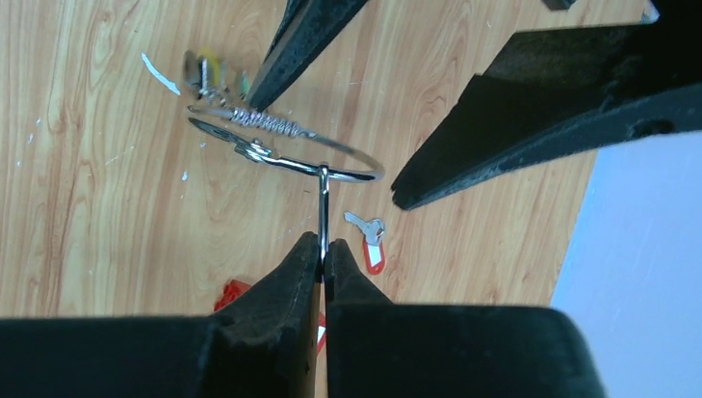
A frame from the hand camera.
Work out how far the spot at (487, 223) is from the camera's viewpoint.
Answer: 20.0 in
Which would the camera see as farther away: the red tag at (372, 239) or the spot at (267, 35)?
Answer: The red tag at (372, 239)
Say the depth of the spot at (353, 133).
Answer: 14.6 in
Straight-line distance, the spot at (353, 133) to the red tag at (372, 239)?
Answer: 4.2 in
